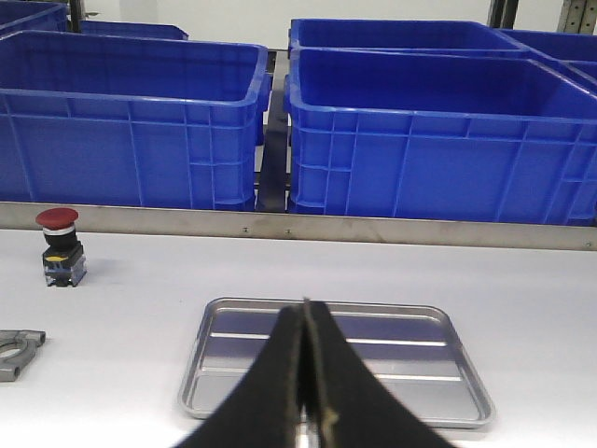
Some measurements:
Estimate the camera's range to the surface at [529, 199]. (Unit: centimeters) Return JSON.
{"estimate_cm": 57.4}
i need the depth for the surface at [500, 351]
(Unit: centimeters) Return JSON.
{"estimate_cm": 41.0}
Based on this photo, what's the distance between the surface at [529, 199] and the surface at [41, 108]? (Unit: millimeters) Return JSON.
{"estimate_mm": 591}
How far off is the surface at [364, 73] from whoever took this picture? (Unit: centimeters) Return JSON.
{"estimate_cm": 76.5}
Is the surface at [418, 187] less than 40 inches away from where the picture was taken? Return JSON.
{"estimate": true}
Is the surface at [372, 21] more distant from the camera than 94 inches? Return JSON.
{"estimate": false}
